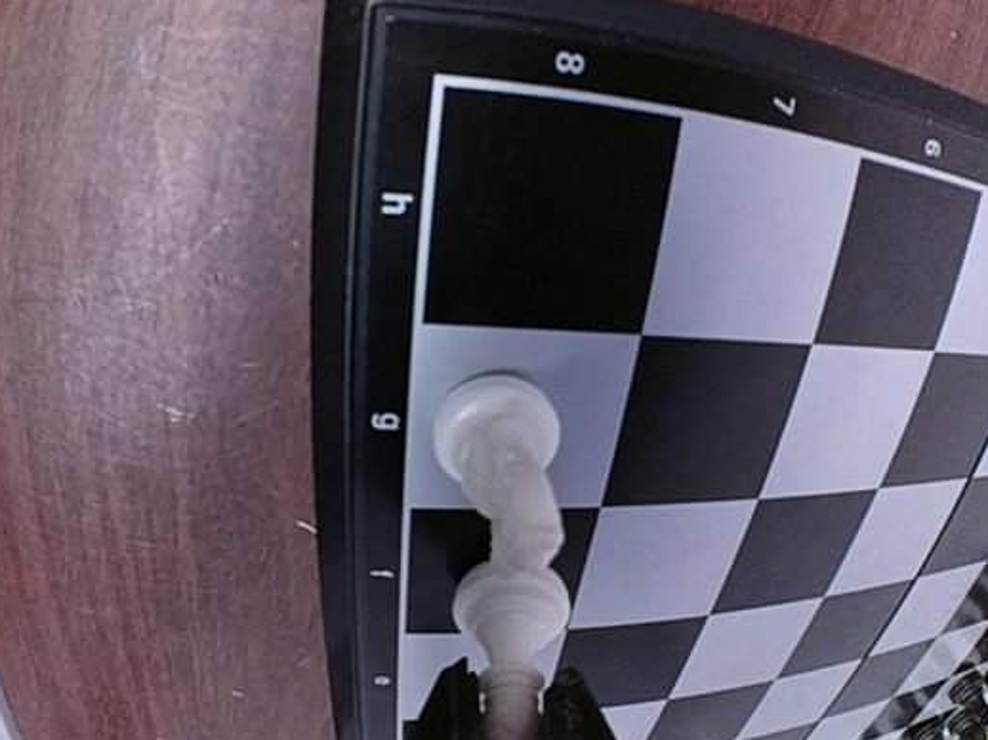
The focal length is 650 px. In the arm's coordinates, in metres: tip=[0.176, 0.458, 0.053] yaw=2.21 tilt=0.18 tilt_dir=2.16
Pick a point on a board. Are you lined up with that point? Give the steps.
Board: pixel (794, 283)
Going straight down, the gripper lands at: (512, 692)
Offset right in the image ≈ 0.048 m
Offset up in the image ≈ 0.058 m
Image right, in the arm's axes = (cos(yaw), sin(yaw)) = (cos(2.21), sin(2.21)) = (-0.597, 0.803)
Image up, in the arm's axes = (-sin(yaw), cos(yaw)) = (-0.803, -0.597)
Move = offset right × image right + offset up × image up = 0.048 × (-0.597, 0.803) + 0.058 × (-0.803, -0.597) = (-0.075, 0.004) m
Goal = tip + move = (0.176, 0.458) + (-0.075, 0.004) = (0.101, 0.462) m
Length of the move = √((-0.075)² + 0.004²) = 0.075 m
Lined up (within 0.02 m)? 0.075 ≥ 0.02, so no
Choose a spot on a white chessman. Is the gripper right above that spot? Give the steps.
White chessman: pixel (498, 426)
Going straight down, the gripper lands at: (512, 692)
Offset right in the image ≈ 0.001 m
Offset up in the image ≈ 0.043 m
Image right, in the arm's axes = (cos(yaw), sin(yaw)) = (cos(2.21), sin(2.21)) = (-0.597, 0.803)
Image up, in the arm's axes = (-sin(yaw), cos(yaw)) = (-0.803, -0.597)
Move = offset right × image right + offset up × image up = 0.001 × (-0.597, 0.803) + 0.043 × (-0.803, -0.597) = (-0.035, -0.025) m
Goal = tip + move = (0.176, 0.458) + (-0.035, -0.025) = (0.141, 0.433) m
Length of the move = √((-0.035)² + (-0.025)²) = 0.043 m
Lined up (within 0.02 m)? 0.043 ≥ 0.02, so no
